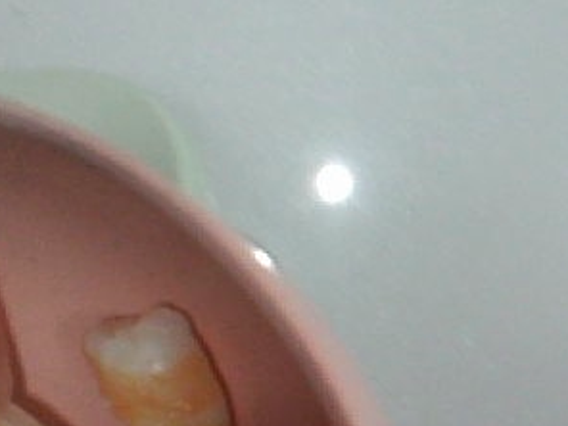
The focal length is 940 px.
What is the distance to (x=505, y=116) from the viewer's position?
12.87 inches

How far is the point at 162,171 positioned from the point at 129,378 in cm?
14.0

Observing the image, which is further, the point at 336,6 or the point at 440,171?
the point at 336,6

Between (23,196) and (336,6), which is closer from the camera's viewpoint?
(23,196)

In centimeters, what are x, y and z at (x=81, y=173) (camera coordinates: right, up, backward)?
(-2.8, 0.5, -13.6)

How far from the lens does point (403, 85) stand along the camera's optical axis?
13.54 inches

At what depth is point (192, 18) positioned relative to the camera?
1.234 feet

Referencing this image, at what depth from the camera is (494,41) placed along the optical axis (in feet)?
1.114

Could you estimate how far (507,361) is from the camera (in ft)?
0.959

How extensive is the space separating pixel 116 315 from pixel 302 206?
0.189 metres

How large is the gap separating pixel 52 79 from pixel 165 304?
0.179m

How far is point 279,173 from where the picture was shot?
344mm

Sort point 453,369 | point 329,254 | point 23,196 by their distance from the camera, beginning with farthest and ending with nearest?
point 329,254 → point 453,369 → point 23,196

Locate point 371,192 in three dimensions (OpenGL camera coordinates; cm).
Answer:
(3.0, 0.7, -33.1)

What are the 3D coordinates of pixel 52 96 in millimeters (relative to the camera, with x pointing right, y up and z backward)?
(-70, 35, -306)

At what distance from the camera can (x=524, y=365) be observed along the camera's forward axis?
0.290 metres

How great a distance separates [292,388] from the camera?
0.145 metres

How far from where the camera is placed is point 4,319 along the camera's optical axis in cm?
15.3

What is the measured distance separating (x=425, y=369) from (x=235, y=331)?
16.4 centimetres

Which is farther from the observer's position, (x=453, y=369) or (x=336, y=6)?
(x=336, y=6)

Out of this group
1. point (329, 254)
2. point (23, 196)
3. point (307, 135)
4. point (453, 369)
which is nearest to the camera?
point (23, 196)

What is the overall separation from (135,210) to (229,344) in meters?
0.025

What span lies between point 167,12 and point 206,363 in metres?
0.251
